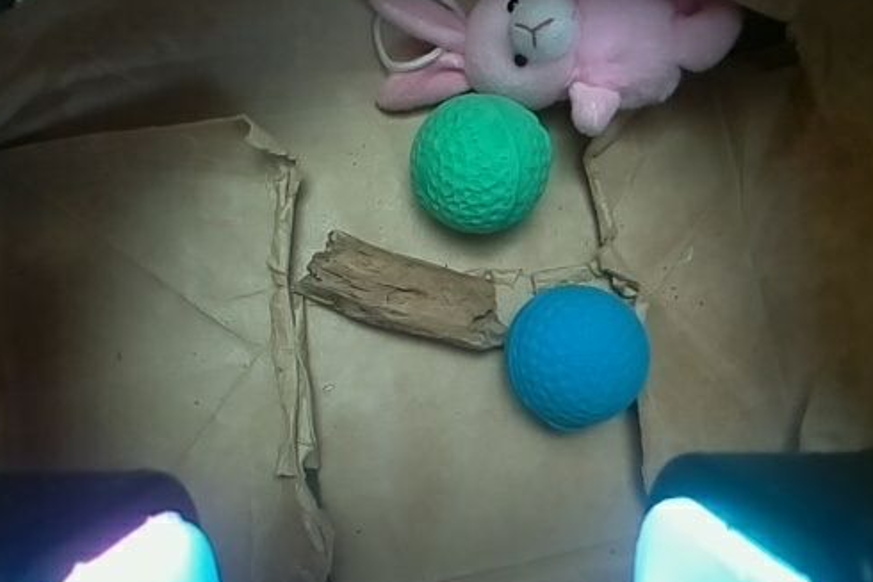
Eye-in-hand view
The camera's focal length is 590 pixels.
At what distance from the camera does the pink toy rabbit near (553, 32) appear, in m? Approx. 0.155 meters
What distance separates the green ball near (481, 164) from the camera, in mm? Approx. 153 millimeters
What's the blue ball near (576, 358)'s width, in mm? Approx. 39 millimeters
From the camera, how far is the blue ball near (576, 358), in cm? Approx. 15.6 centimeters
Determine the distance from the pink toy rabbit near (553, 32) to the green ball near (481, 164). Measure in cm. Approx. 4.1 centimeters
